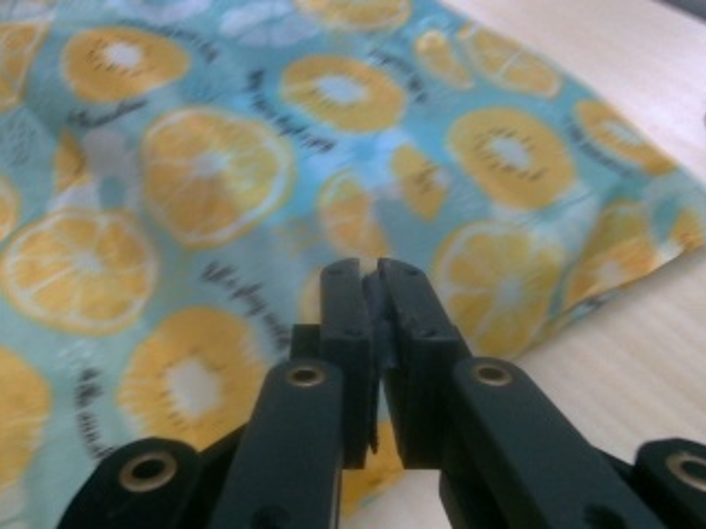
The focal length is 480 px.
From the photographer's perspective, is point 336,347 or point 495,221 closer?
point 336,347

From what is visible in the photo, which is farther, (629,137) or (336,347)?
(629,137)

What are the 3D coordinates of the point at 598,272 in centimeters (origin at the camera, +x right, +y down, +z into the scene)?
(9.1, 0.3, 18.4)

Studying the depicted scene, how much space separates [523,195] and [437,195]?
34 mm

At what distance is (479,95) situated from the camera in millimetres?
204

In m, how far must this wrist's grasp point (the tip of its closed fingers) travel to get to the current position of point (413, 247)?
0.055

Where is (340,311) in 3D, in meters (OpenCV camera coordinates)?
(-0.002, 0.008, 0.084)

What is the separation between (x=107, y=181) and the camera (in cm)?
17.8

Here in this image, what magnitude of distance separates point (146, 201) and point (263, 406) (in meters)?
0.131

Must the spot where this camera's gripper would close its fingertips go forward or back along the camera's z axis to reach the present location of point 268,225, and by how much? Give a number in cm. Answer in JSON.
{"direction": "forward", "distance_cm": 4.1}

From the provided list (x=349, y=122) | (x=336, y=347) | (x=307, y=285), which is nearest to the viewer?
(x=336, y=347)

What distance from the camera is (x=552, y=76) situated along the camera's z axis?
222 millimetres

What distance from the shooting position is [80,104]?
0.182 metres

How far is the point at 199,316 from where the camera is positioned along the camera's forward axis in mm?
157

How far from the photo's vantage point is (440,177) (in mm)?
174

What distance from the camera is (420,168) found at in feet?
0.570

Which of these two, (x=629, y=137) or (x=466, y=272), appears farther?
(x=629, y=137)

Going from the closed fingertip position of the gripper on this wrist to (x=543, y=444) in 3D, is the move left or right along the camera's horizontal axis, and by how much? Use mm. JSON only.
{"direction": "right", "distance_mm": 20}

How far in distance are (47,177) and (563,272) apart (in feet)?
0.662

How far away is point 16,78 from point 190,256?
0.119 metres

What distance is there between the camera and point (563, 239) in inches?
6.82

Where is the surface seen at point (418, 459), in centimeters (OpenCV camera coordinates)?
(1.0, 3.1, 7.8)

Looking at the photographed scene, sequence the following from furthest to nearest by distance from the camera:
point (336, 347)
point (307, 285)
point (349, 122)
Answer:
1. point (349, 122)
2. point (307, 285)
3. point (336, 347)

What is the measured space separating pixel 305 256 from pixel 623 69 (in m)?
0.242

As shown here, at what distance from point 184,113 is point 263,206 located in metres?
0.054

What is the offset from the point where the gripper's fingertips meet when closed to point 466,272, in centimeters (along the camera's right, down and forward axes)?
(3.6, -0.4, 5.1)

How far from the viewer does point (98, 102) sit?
7.08 inches
